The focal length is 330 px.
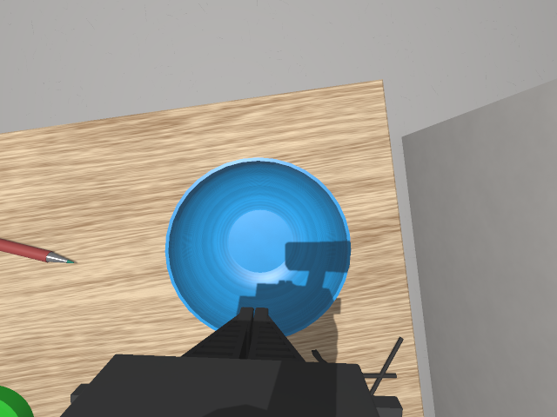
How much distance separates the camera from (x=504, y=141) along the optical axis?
26.70 inches

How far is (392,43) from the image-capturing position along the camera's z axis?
114.7 cm

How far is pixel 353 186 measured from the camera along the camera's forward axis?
1.178 ft

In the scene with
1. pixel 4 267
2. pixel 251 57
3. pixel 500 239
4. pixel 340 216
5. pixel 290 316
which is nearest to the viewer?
pixel 340 216

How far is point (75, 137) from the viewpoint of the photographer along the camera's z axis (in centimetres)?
34.7

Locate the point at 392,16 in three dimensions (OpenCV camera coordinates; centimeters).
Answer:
(39.5, -66.3, 114.2)

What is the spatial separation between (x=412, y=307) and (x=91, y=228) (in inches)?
45.41

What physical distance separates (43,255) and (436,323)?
1146 mm

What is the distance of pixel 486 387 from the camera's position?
0.87 metres

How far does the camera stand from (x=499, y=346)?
79.2cm

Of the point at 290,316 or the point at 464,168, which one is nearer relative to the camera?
the point at 290,316

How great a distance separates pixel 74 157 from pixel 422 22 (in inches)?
48.19

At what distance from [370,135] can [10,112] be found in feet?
4.23

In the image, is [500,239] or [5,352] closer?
[5,352]

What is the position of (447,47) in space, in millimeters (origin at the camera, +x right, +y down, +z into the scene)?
(591, -564, 1154)

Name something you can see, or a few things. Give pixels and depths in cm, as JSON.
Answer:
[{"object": "marker", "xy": [31, 252], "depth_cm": 34.1}, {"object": "bowl", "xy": [258, 244], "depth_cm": 35.6}]

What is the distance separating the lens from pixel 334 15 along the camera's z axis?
1.14 m

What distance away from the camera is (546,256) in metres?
0.62
